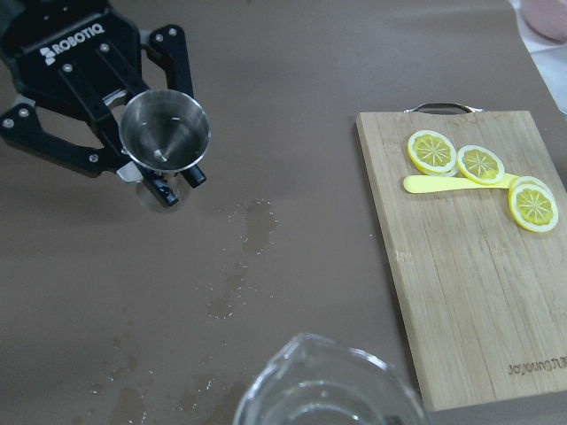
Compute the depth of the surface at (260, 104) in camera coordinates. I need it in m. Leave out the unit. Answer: 0.498
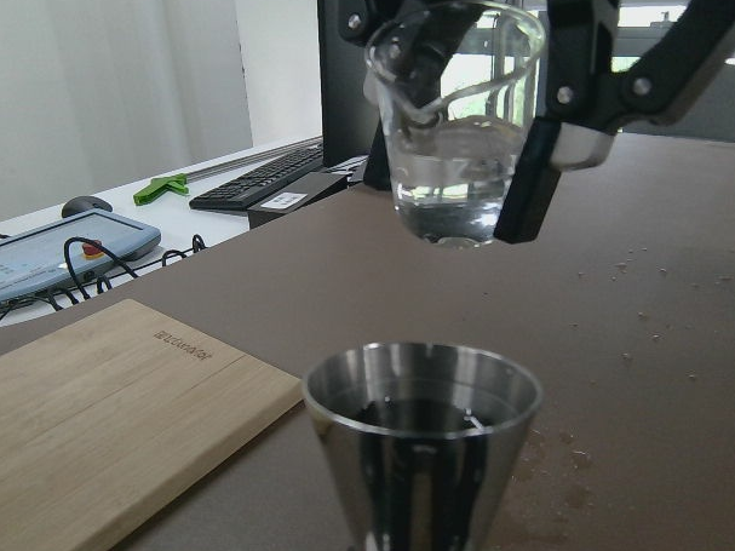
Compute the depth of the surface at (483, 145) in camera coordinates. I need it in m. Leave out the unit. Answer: 0.154
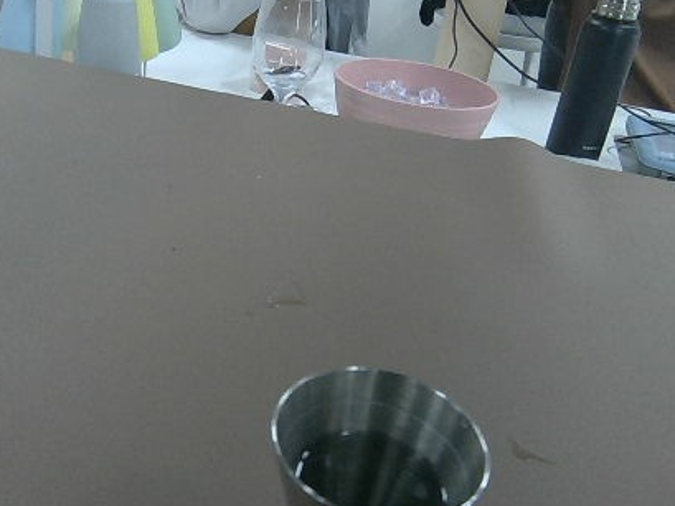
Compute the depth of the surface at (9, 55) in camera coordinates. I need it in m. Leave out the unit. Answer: 0.750
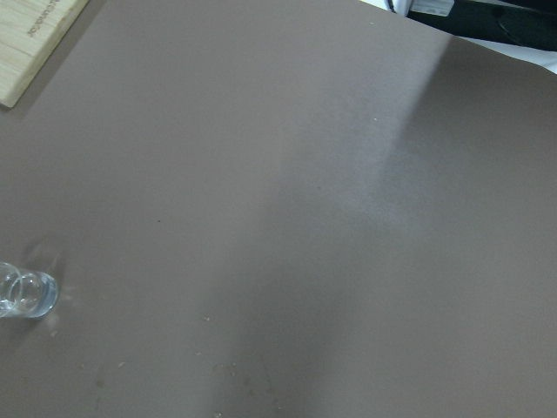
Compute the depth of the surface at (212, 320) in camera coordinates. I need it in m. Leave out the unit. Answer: 0.398
